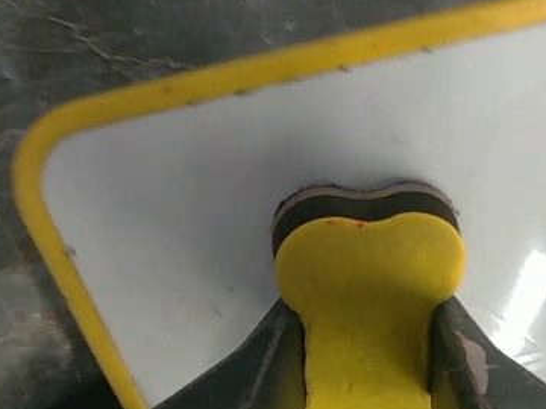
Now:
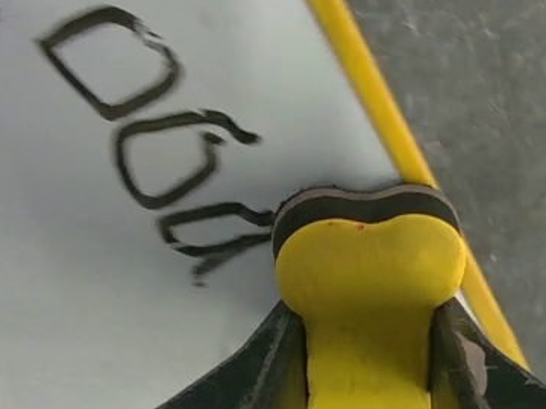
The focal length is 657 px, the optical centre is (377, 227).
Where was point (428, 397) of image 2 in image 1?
moved
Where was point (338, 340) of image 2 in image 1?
moved
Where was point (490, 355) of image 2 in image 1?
on the gripper
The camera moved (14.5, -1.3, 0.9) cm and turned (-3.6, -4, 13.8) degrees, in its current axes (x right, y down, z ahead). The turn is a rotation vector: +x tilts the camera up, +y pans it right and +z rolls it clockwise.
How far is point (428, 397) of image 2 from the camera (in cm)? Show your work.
Same point in image 1: it moved, so can't triangulate
Estimated depth ≈ 13.5 cm
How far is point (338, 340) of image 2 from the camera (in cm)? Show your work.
Same point in image 1: it moved, so can't triangulate
Estimated depth ≈ 12.9 cm
